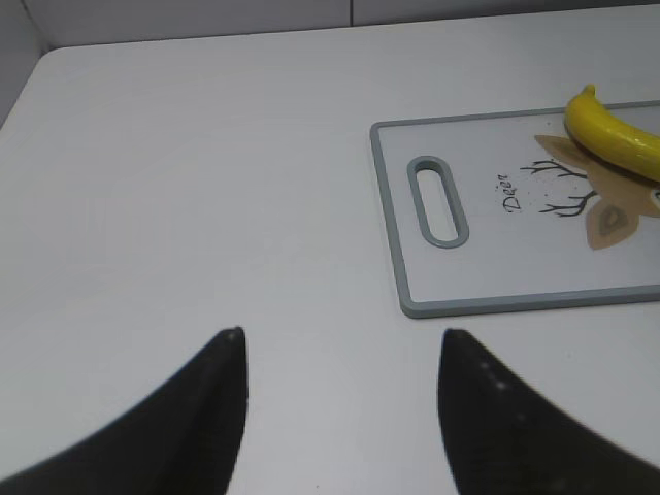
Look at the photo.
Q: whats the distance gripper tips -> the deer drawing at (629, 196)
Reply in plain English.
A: 41 centimetres away.
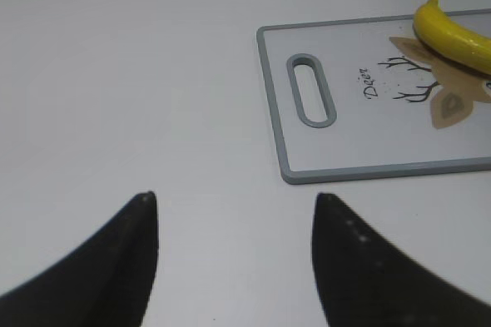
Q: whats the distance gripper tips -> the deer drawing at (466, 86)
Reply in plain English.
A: 42 centimetres away.
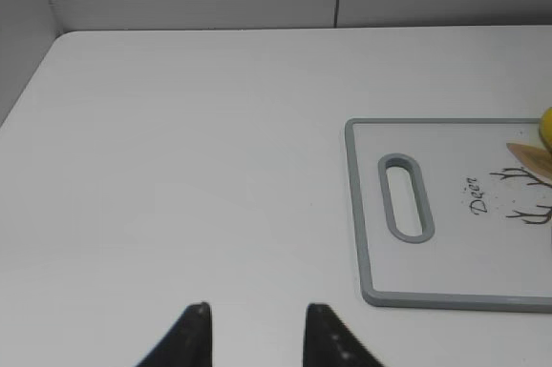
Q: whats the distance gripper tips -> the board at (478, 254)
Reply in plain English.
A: 33 centimetres away.
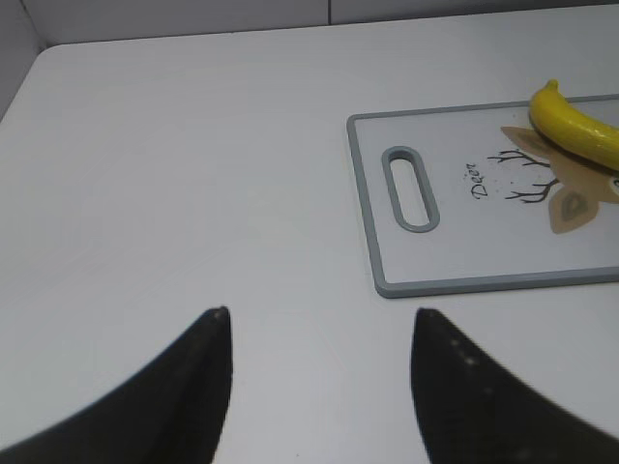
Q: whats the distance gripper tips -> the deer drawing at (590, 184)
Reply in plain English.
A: 42 centimetres away.
